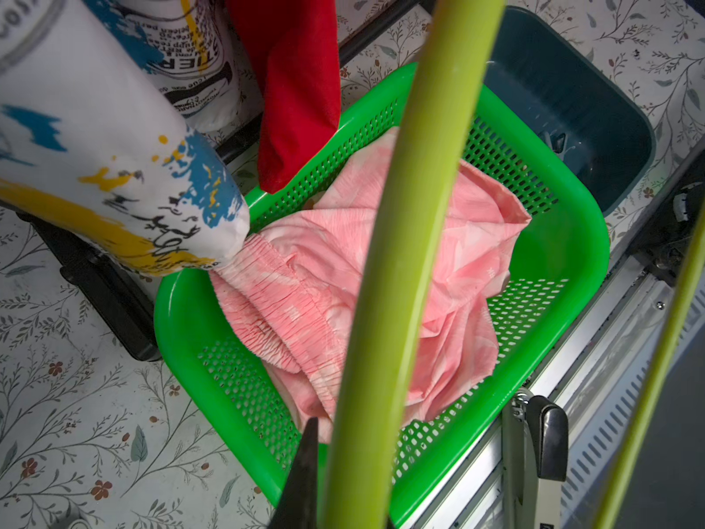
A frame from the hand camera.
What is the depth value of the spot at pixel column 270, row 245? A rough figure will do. 22 cm
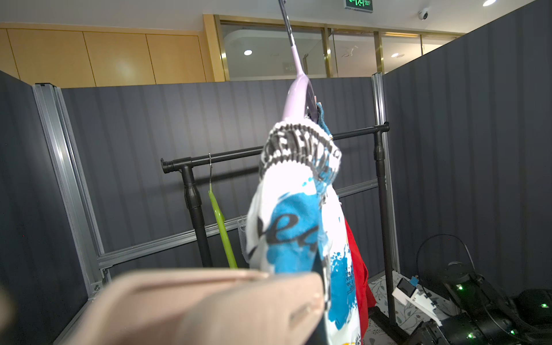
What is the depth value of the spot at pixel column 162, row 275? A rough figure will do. 6 cm
